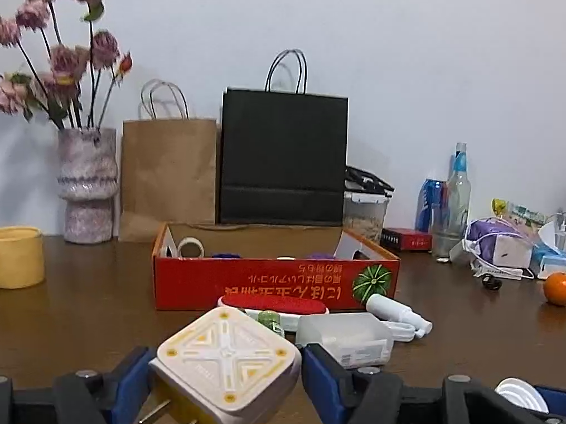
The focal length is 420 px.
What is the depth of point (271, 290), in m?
0.527
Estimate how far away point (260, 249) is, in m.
0.747
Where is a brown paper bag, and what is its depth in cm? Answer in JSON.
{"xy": [168, 156], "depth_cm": 85.7}
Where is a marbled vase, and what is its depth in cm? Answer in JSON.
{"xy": [87, 154], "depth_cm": 78.3}
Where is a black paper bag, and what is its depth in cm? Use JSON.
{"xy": [282, 156], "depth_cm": 82.1}
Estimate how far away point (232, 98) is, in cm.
79.6
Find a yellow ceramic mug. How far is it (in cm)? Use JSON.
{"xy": [9, 249], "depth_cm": 54.5}
